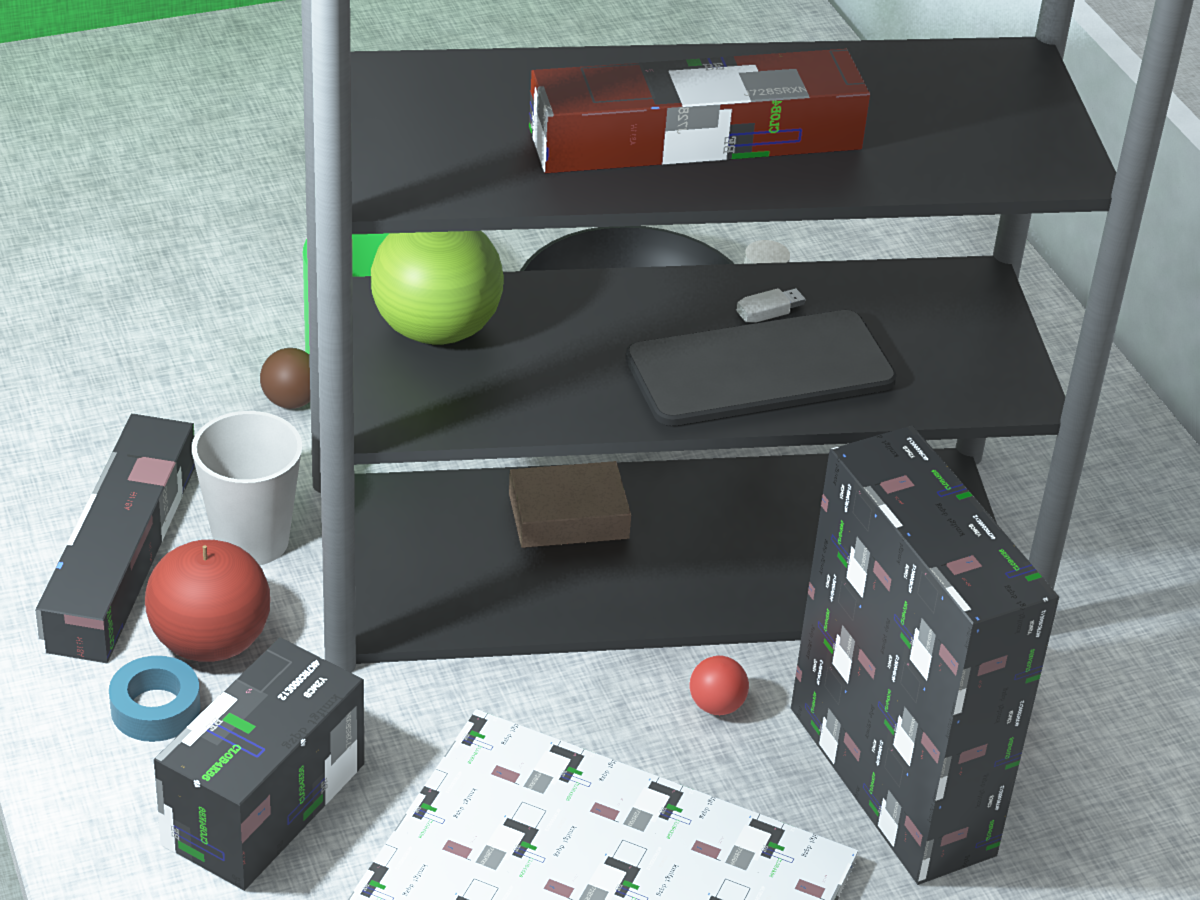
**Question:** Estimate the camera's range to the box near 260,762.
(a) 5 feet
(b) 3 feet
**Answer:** a

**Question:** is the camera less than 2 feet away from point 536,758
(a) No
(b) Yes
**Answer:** a

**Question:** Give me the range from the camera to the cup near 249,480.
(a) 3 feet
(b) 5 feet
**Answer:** b

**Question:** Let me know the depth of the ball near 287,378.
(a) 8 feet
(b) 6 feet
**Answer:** b

